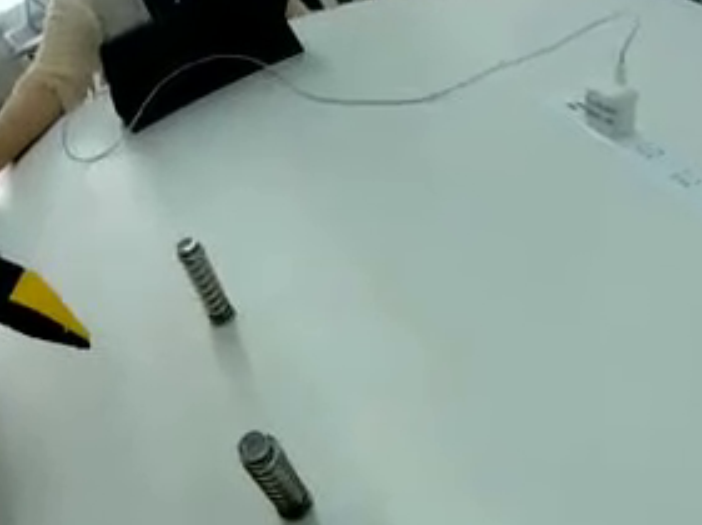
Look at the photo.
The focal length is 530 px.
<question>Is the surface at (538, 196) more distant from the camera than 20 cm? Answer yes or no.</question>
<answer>Yes</answer>
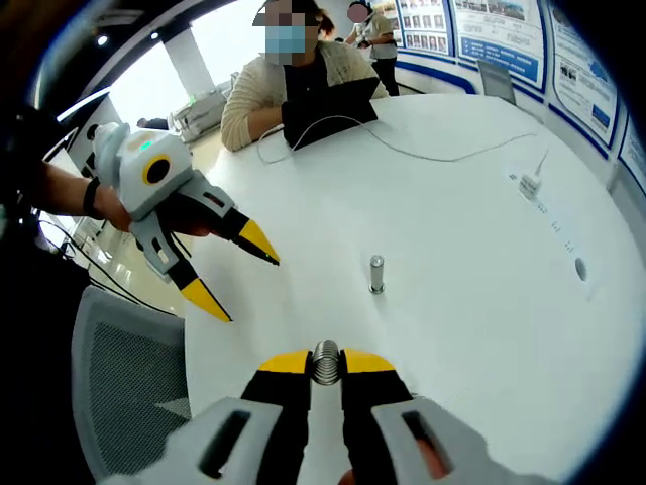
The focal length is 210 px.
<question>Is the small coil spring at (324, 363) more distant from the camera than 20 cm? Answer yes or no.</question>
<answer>No</answer>
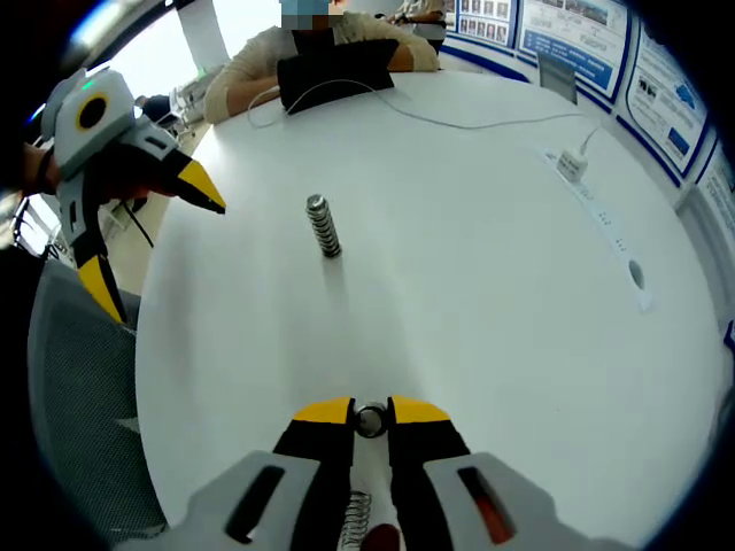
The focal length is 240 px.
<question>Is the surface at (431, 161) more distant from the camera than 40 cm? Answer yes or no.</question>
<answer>No</answer>
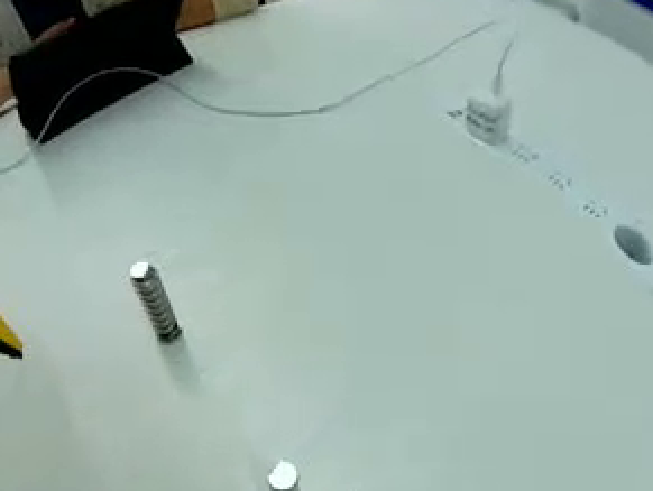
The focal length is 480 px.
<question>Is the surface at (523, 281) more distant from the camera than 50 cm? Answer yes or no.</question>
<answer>No</answer>
